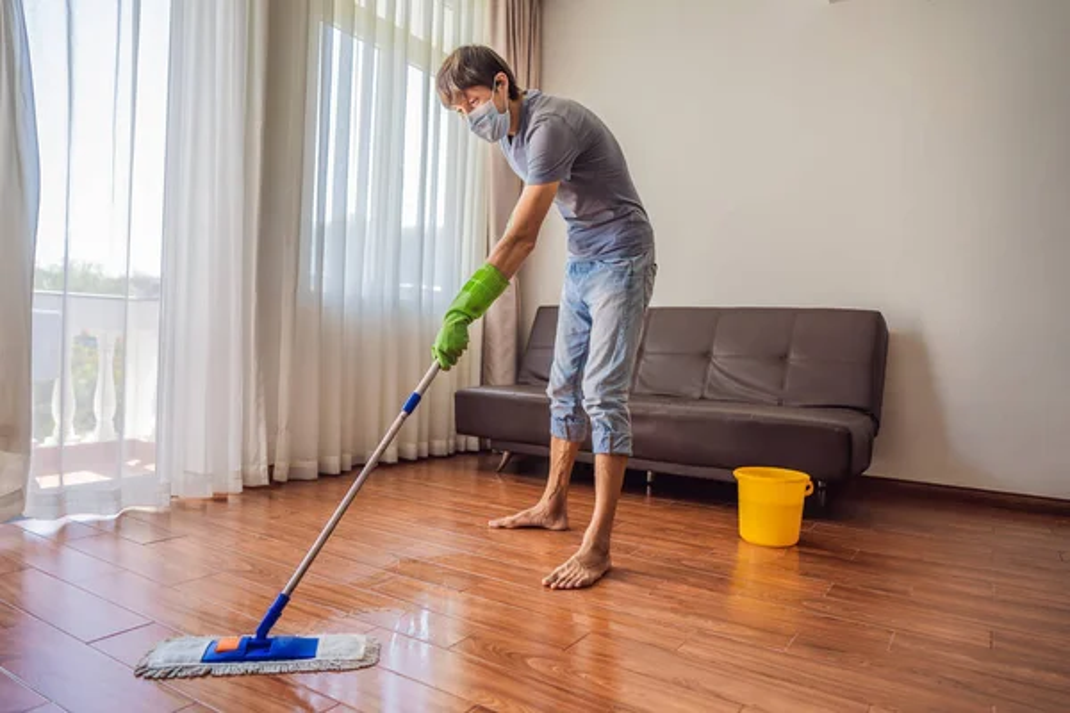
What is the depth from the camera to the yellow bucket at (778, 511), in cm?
197.9
